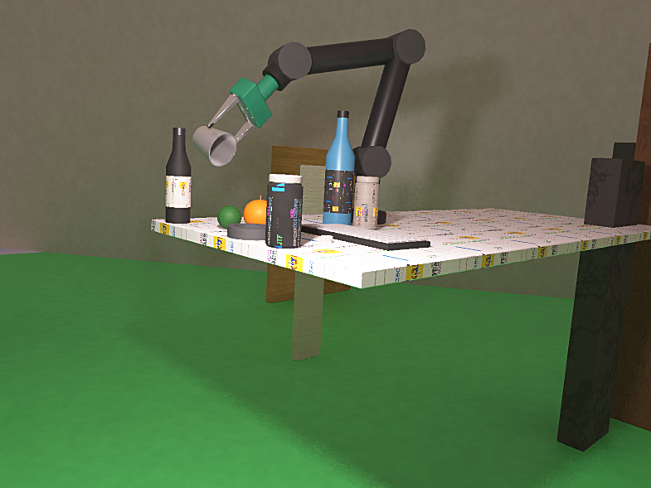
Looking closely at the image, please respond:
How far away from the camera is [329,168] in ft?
4.636

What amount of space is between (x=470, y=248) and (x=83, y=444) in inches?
58.78

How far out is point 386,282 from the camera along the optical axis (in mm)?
927

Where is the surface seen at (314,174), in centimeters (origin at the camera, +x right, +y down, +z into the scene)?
(-5.2, -33.7, 266.1)

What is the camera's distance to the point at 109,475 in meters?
1.708

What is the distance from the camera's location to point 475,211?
2.279 meters

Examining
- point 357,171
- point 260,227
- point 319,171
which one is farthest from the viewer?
point 319,171

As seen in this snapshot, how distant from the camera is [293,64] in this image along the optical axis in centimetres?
144.3

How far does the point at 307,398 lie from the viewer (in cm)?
234.5

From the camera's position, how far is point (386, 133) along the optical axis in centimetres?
156.5

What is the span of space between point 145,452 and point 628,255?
1.855 metres

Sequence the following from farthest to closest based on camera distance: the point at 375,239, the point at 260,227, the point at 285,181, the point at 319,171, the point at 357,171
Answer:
the point at 319,171, the point at 357,171, the point at 260,227, the point at 375,239, the point at 285,181

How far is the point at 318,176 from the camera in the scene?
268.2 centimetres

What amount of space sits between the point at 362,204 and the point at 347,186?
0.060 meters

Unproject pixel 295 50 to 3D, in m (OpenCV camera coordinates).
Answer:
(-0.078, -0.506, 1.439)

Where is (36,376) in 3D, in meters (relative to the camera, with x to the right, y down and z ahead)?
(-1.267, 0.581, 2.414)

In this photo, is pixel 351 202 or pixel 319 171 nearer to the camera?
pixel 351 202

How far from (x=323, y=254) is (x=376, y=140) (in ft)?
2.114

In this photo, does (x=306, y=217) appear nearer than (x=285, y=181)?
No

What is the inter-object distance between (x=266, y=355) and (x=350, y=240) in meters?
1.774

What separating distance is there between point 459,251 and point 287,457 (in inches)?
42.91

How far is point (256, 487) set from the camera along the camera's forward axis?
5.541ft

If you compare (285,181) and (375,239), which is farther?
(375,239)
